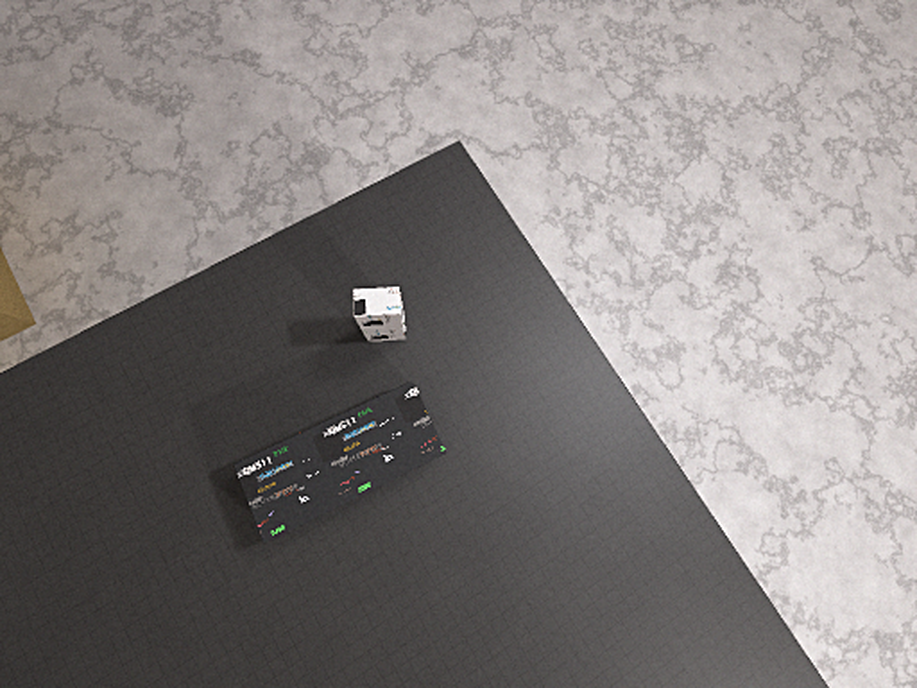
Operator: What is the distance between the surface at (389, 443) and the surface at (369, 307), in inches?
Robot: ~5.2 in.
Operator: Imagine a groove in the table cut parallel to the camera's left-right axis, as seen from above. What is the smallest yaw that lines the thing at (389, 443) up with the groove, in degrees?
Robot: ~26 degrees.
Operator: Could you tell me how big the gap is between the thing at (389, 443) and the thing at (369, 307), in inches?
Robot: ~2.1 in.
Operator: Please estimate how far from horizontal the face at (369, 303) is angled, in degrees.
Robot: ~0 degrees.
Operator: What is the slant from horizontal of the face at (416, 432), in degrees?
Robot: ~0 degrees.
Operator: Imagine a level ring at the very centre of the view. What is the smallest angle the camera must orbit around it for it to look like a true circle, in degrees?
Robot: ~13 degrees.
